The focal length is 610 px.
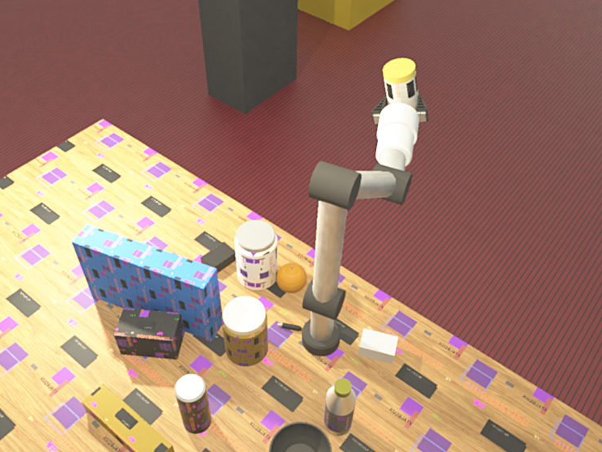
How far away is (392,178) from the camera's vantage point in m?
1.08

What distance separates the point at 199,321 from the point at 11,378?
1.242 ft

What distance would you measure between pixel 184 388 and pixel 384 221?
1565 millimetres

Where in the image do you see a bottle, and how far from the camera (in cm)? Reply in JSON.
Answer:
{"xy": [339, 407], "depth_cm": 106.3}

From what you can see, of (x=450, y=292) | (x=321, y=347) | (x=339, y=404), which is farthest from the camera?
(x=450, y=292)

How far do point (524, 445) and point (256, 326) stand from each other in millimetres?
545

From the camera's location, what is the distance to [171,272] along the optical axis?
3.798ft

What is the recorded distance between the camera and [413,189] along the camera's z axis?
2.62 m

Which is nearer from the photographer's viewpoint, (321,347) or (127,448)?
(127,448)

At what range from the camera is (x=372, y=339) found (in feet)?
4.07

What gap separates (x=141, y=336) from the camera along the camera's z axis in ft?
3.91

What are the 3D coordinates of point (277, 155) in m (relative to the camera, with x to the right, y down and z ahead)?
(-0.104, -0.319, 2.753)

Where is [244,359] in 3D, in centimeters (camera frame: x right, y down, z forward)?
(-11.0, 26.1, 120.4)

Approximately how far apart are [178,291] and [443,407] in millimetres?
558

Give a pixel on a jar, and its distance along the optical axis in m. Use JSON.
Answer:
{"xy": [245, 331], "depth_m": 1.139}

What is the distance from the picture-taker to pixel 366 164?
272.2cm

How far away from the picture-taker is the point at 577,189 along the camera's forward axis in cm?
264.5

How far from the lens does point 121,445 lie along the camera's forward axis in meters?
1.12

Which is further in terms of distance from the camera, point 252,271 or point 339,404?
point 252,271

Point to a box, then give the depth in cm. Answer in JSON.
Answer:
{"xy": [150, 333], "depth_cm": 119.6}
